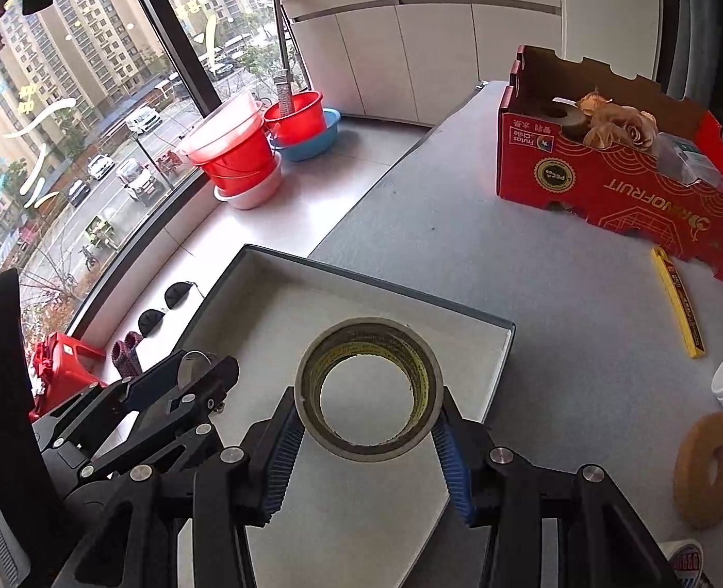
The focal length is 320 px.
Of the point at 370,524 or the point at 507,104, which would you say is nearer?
the point at 370,524

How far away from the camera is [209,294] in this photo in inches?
8.79

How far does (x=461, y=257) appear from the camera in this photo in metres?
0.229

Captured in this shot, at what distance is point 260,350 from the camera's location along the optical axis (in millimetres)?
220

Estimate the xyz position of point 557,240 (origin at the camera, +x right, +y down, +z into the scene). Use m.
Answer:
(0.156, -0.045, 0.217)

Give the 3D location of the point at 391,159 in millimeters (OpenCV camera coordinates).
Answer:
(118, -538, 1193)

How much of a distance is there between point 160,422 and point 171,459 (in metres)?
0.022

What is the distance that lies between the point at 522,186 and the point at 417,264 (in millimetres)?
113

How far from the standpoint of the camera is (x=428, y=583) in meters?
0.119

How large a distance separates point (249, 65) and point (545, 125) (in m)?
1.537

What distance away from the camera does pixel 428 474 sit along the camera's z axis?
0.153 metres

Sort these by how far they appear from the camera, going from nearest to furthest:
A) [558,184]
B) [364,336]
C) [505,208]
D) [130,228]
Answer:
1. [364,336]
2. [558,184]
3. [505,208]
4. [130,228]

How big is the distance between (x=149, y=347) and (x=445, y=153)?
85.0 centimetres

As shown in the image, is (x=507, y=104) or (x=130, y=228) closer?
(x=507, y=104)

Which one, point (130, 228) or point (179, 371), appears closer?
point (179, 371)

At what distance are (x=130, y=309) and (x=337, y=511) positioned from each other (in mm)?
1457

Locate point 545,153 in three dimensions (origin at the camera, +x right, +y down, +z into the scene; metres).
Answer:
(0.135, -0.106, 0.191)

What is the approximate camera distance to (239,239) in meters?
1.163

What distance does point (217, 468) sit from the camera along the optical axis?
65 millimetres

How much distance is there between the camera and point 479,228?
0.240 m

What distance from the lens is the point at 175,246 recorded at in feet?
4.132

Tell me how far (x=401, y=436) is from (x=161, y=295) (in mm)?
1345

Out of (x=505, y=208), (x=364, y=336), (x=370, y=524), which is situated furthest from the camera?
(x=505, y=208)
